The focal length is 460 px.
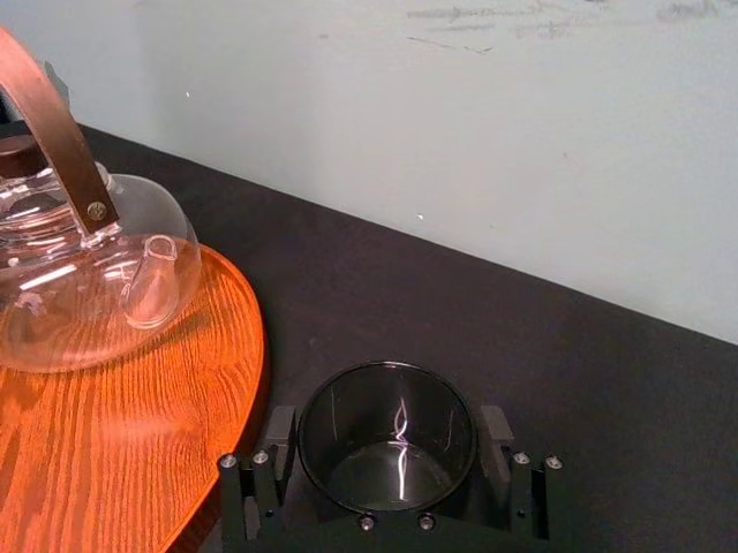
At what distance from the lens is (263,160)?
468 mm

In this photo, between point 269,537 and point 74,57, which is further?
point 74,57

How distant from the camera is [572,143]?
27.9 cm

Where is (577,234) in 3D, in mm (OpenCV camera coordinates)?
(139, -33, 306)

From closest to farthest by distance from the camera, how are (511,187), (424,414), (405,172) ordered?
(424,414)
(511,187)
(405,172)

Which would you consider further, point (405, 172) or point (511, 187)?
point (405, 172)

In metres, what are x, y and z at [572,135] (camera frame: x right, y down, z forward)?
(0.123, -0.091, 0.276)

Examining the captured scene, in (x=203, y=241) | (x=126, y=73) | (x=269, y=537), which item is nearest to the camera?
(x=269, y=537)

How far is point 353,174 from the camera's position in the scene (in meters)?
0.403

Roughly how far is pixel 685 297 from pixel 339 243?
250mm

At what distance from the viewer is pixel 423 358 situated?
0.905ft

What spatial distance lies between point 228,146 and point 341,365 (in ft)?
1.067

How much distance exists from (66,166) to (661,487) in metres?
0.319

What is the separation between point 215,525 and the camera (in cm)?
20.5

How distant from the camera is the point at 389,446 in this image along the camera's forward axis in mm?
211

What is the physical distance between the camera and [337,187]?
42.4cm

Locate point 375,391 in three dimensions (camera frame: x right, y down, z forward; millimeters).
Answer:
(2, 47, 199)

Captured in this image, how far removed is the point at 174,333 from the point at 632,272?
304mm

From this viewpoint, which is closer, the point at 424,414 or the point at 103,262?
the point at 424,414

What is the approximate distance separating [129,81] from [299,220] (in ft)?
1.061

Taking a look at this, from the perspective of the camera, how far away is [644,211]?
27.3cm

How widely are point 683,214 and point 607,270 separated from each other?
0.058 metres

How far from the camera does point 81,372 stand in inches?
10.91
